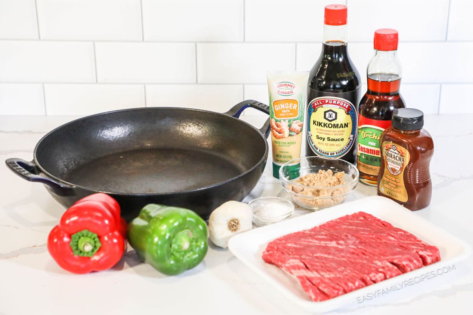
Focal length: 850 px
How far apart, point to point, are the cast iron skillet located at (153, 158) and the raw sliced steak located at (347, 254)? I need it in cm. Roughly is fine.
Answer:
Around 36 centimeters.
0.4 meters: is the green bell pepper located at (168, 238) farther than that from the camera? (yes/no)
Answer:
yes
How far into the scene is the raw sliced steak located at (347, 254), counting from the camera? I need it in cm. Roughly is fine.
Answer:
Roughly 100 centimeters from the viewpoint.
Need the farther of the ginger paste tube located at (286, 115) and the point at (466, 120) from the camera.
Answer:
The point at (466, 120) is farther.
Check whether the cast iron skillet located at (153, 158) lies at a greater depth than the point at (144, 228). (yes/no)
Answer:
yes
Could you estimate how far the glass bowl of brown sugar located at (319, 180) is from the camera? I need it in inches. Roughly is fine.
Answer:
It's about 46 inches away.
